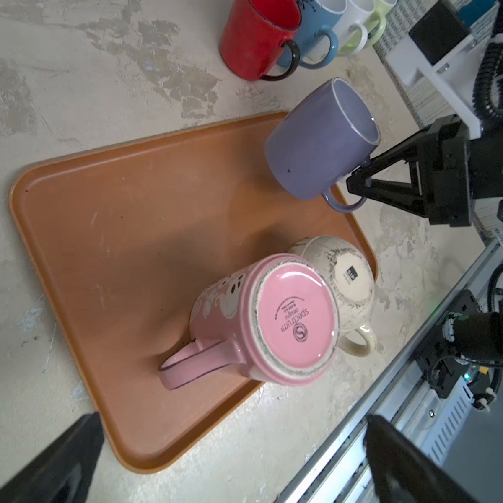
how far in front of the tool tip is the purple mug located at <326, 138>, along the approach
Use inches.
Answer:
Estimated 8.6 inches.
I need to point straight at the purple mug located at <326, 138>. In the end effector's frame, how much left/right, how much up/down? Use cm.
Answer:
The gripper should go 9.2 centimetres right and 5.0 centimetres up.
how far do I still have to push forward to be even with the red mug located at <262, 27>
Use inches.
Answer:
About 14.1 inches along the axis.
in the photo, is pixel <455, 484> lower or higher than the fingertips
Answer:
In the photo, pixel <455, 484> appears lower than the fingertips.
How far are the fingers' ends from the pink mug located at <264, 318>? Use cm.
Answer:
Close to 9.6 centimetres.
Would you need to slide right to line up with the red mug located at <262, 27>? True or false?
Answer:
true
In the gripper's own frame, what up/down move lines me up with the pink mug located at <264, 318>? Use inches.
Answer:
For the arm to point straight at the pink mug located at <264, 318>, its up/down shift in gripper coordinates is 1.5 inches down.
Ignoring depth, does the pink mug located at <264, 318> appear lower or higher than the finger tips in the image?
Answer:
The pink mug located at <264, 318> is higher in the image.
